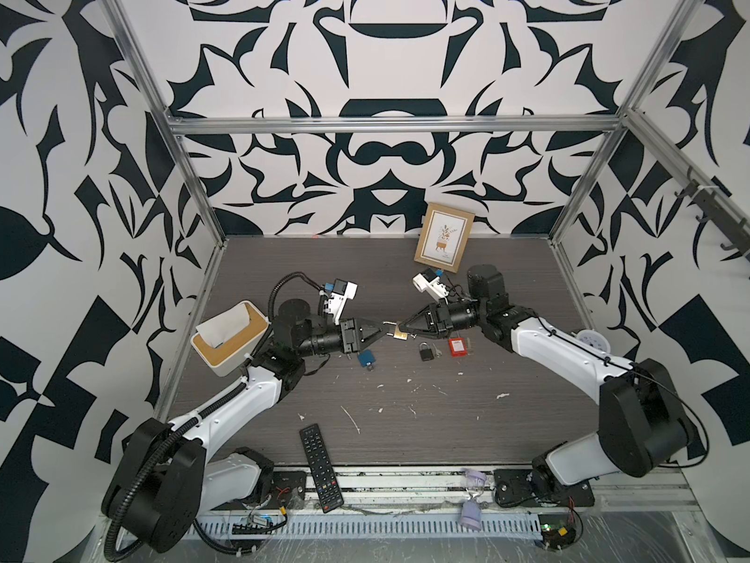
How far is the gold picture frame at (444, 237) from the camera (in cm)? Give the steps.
Edges: (420, 231), (467, 243)
True size ≈ 15.1 cm
Size in pixels = sqrt((467 - 420)^2 + (243 - 231)^2) = 49 px
Focal length ≈ 360 px
Depth = focal length * true size / size in pixels = 360 * 15.1 / 49 = 110.9 cm
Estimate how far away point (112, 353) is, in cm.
76.6
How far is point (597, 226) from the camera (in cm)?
106.8
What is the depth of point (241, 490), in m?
0.613
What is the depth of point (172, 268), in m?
1.003
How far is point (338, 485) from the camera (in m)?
0.766
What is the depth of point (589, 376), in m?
0.494
